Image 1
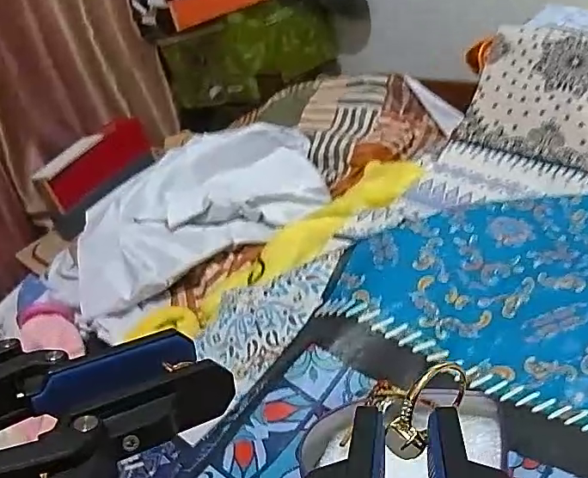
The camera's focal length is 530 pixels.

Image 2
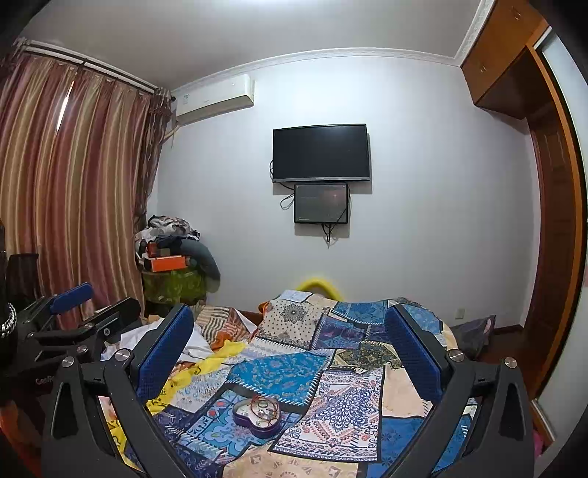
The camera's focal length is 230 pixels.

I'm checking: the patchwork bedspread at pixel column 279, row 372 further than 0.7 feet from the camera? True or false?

true

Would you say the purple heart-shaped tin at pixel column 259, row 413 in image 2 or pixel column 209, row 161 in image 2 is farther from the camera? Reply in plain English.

Measured from the camera, the farther of the purple heart-shaped tin at pixel column 259, row 413 in image 2 and pixel column 209, row 161 in image 2 is pixel column 209, row 161 in image 2.

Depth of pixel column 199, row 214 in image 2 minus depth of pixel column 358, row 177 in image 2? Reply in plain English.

Along the optical axis, pixel column 199, row 214 in image 2 is offset behind pixel column 358, row 177 in image 2 by 1.6 feet.

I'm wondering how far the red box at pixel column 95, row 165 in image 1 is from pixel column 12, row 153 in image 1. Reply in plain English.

The distance of pixel column 12, row 153 in image 1 from the red box at pixel column 95, row 165 in image 1 is about 2.2 feet.

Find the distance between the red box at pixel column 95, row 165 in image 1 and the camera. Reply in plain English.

Measured from the camera, the red box at pixel column 95, row 165 in image 1 is 3.8 feet away.

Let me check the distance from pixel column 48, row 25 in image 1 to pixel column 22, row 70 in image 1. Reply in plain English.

The direct distance between pixel column 48, row 25 in image 1 and pixel column 22, row 70 in image 1 works out to 0.6 feet.

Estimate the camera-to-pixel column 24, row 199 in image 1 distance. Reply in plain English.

The distance between the lens and pixel column 24, row 199 in image 1 is 5.4 feet.

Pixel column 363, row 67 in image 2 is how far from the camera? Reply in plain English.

Pixel column 363, row 67 in image 2 is at a depth of 4.7 feet.

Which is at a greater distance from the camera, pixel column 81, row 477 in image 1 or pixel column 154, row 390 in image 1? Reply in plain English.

Of the pair pixel column 81, row 477 in image 1 and pixel column 154, row 390 in image 1, the one farther out is pixel column 154, row 390 in image 1.

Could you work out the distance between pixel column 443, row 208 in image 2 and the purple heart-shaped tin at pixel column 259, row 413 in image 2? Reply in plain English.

In the real scene, pixel column 443, row 208 in image 2 and the purple heart-shaped tin at pixel column 259, row 413 in image 2 are separated by 5.7 feet, point to point.

